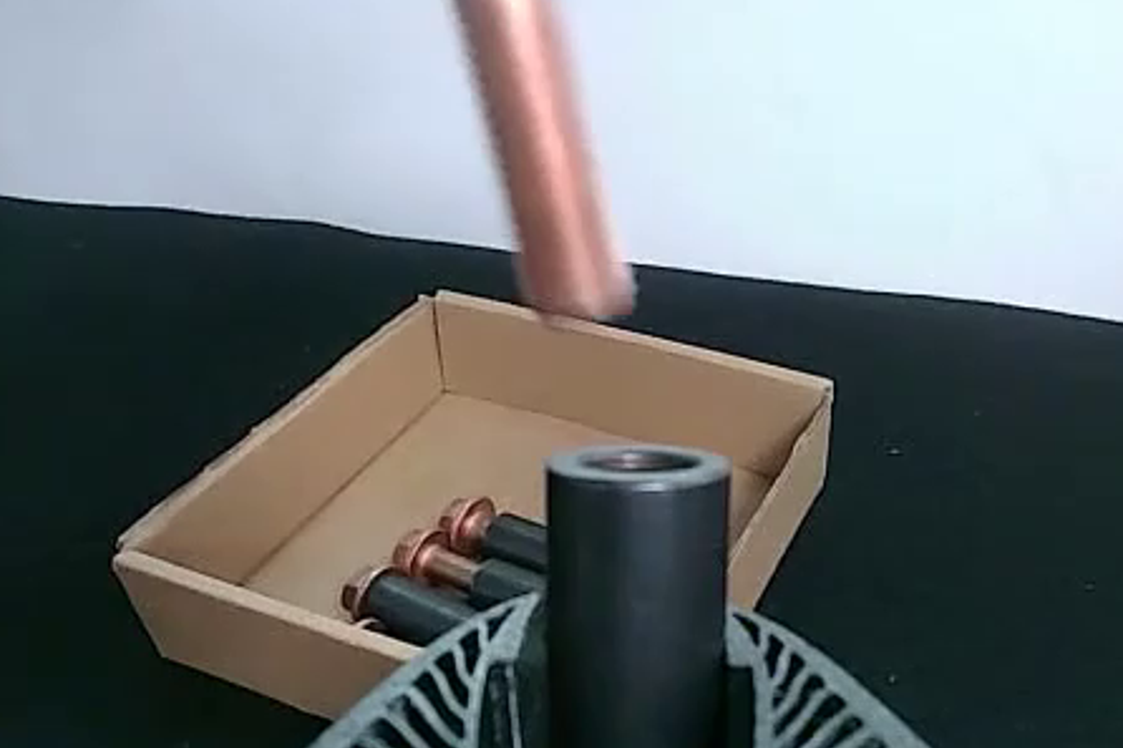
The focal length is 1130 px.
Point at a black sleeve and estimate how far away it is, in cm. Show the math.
Pixel: (635, 605)
Endpoints: (547, 637), (723, 641)
Apparent span = sqrt((723 - 547)**2 + (641 - 637)**2) = 176 px
Real span ~ 1.9 cm
Distance from the camera = focal length * real span / apparent span = 1130 * 1.9 / 176 = 12.2 cm
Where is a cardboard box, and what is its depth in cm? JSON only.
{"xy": [295, 494], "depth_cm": 36.9}
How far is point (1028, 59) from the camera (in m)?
0.448
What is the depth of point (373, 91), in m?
0.520
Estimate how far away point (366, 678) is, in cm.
29.8
